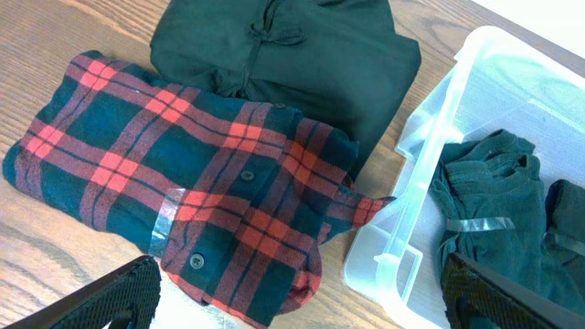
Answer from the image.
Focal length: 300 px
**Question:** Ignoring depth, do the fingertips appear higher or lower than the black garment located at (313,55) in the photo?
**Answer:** lower

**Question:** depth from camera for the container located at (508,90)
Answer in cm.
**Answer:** 31.1

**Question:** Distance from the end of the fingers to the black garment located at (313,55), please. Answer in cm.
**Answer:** 27.8

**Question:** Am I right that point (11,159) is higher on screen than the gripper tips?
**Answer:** yes

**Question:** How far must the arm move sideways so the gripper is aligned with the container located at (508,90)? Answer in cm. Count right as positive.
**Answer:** +22.7

